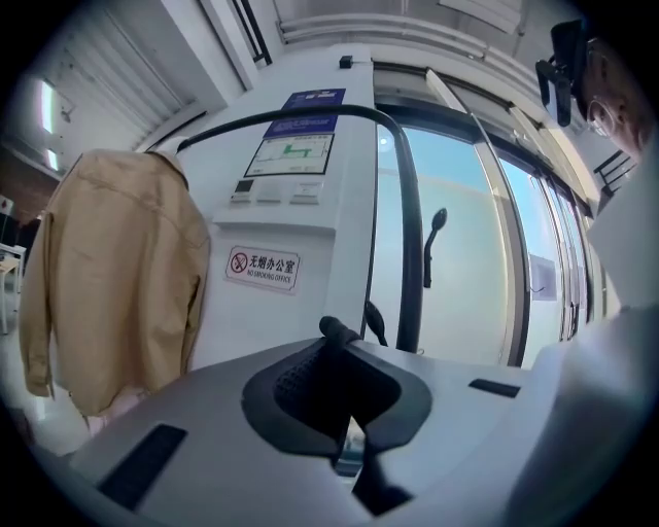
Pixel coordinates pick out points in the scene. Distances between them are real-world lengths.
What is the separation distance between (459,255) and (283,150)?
948mm

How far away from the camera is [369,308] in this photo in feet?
0.54

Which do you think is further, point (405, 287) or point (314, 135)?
point (314, 135)

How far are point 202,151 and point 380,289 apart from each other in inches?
47.28

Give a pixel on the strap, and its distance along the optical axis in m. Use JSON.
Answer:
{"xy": [412, 226], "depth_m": 0.176}

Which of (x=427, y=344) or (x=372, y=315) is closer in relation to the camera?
(x=372, y=315)

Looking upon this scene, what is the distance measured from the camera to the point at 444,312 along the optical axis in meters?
0.64

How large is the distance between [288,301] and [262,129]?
2.499ft

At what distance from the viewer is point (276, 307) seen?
416 millimetres

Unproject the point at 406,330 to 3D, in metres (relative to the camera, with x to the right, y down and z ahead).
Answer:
(0.083, 0.074, 0.153)

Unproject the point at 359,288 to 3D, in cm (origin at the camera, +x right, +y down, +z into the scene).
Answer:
(7.1, 6.1, 36.6)

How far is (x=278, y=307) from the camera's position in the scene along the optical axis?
415mm

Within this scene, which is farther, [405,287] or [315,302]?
[315,302]

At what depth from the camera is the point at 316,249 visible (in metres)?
0.43

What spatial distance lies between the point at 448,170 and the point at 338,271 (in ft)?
3.55

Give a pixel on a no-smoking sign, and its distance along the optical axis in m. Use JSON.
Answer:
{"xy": [263, 271], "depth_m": 0.443}

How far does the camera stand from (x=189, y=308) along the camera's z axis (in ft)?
1.27

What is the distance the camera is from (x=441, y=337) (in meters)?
0.61

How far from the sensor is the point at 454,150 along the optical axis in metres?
0.83
